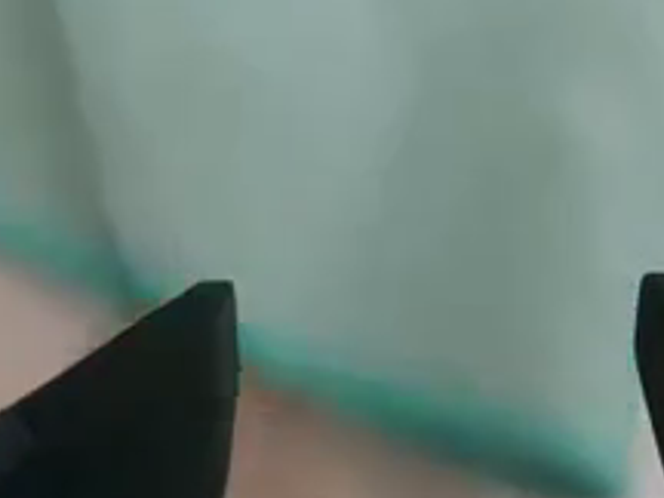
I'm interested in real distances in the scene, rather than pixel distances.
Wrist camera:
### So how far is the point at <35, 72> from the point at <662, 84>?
0.155 m

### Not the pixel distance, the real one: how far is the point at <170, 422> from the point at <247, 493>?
0.100 m

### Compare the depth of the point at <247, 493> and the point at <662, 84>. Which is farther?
the point at <662, 84>

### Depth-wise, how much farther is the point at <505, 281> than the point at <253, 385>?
0.031 m

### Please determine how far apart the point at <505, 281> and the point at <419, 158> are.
0.032 m

